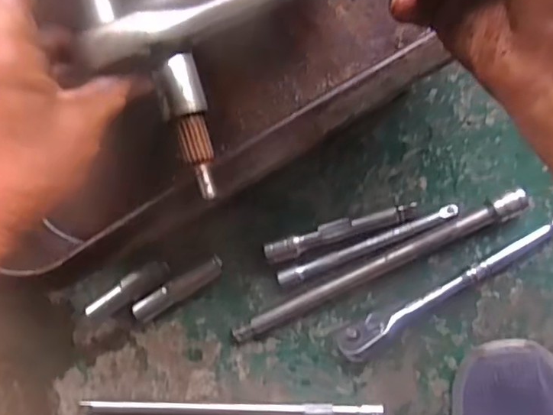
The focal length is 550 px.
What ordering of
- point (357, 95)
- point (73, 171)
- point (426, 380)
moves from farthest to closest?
point (426, 380), point (357, 95), point (73, 171)

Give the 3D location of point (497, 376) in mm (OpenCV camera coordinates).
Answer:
(165, 126, 408)

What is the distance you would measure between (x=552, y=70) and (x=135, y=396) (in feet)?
1.31

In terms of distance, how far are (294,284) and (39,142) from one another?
0.814 feet

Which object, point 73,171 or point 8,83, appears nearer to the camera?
point 8,83

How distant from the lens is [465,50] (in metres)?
0.26

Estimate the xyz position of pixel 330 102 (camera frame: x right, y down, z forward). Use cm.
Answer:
(3.3, -6.4, 33.9)

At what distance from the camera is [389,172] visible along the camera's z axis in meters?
0.44

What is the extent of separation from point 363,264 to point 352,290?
2.3 centimetres

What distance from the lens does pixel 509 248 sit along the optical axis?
428 mm

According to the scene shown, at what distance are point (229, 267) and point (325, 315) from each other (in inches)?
3.47

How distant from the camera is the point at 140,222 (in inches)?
14.11

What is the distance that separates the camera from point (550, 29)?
0.721ft

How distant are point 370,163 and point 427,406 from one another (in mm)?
206

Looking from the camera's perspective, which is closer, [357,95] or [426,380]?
[357,95]

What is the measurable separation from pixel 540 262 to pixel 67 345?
39.3cm

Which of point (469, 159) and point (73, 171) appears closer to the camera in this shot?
point (73, 171)

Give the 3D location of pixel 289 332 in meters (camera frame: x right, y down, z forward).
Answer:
(0.011, 0.103, 0.454)

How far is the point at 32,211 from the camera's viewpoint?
0.24 meters

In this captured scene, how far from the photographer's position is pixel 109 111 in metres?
0.27

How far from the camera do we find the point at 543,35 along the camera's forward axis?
0.732ft

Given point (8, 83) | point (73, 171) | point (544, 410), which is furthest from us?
point (544, 410)

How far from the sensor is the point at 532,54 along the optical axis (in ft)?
0.76
